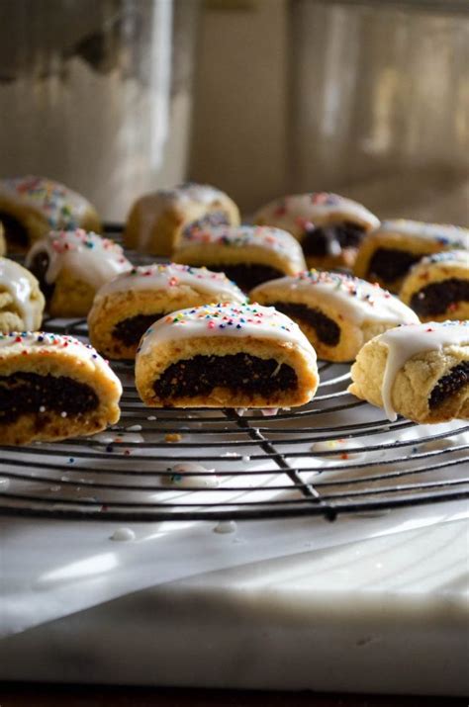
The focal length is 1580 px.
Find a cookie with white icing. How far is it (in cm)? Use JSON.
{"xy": [225, 359], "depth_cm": 44.1}
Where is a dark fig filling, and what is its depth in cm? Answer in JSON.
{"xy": [225, 376], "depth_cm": 44.3}
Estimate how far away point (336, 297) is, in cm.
49.0
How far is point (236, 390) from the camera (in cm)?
44.4
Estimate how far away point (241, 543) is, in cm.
36.4
